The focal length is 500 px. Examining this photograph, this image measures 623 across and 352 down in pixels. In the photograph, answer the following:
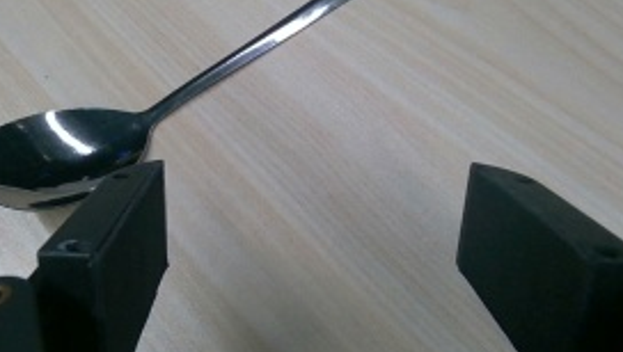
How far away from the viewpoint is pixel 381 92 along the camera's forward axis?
0.549 ft

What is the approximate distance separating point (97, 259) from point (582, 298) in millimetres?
67

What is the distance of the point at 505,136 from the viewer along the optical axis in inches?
6.47

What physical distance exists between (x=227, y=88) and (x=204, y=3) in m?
0.04

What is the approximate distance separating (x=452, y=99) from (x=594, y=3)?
7.1 cm

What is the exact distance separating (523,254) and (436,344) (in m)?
0.06

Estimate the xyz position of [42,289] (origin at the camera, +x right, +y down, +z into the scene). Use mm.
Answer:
(-37, 16, 66)

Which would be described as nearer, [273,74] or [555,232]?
[555,232]

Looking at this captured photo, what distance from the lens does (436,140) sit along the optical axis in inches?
6.37

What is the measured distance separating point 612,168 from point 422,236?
0.07 m

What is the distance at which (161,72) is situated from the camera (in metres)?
0.16

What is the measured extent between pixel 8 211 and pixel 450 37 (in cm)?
15.6

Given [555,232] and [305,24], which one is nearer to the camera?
[555,232]

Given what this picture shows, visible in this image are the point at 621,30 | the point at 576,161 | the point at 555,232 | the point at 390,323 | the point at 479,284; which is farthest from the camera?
the point at 621,30

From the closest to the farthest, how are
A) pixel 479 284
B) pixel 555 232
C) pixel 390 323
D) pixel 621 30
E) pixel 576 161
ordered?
pixel 555 232 < pixel 479 284 < pixel 390 323 < pixel 576 161 < pixel 621 30

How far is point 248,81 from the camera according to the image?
16.5cm

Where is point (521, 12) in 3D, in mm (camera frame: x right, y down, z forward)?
(75, -59, 185)

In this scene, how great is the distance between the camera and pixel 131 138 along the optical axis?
0.486ft

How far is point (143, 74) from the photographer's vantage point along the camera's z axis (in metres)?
0.16

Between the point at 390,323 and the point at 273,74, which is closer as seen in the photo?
the point at 390,323

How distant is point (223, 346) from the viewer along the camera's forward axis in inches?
5.24

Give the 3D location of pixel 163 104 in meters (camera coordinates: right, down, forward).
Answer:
(-0.049, -0.024, 0.159)

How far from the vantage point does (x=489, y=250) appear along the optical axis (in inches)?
3.78
